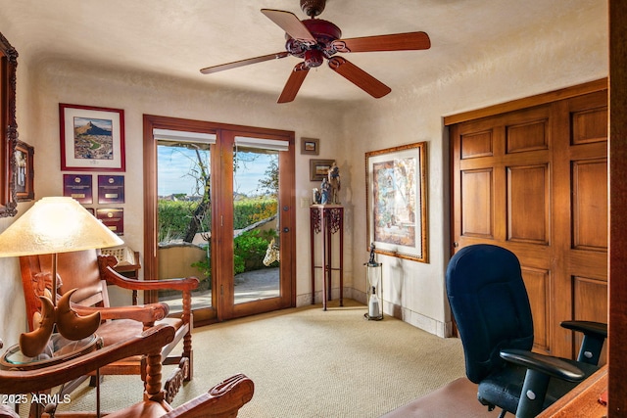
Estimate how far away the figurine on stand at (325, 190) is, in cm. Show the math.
Edge pixels: (325, 177), (325, 204)
Physical span ~ 31.6 cm
Apparent span = 204 - 177 = 27 px
Focal length ~ 340 px
Depth = focal length * physical span / apparent span = 340 * 31.6 / 27 = 397.9 cm
